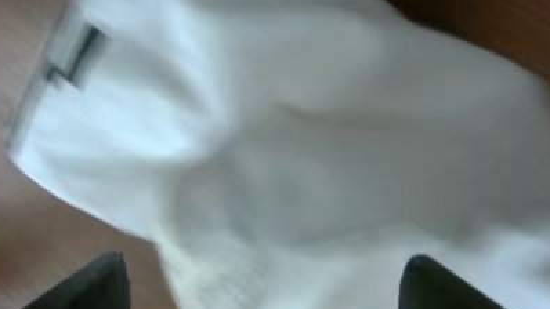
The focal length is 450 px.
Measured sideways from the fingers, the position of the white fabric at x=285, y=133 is 0.7cm right.
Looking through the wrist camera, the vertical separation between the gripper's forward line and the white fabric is 0.5cm up.
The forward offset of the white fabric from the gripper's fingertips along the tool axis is 5.6cm.
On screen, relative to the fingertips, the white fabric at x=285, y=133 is higher.
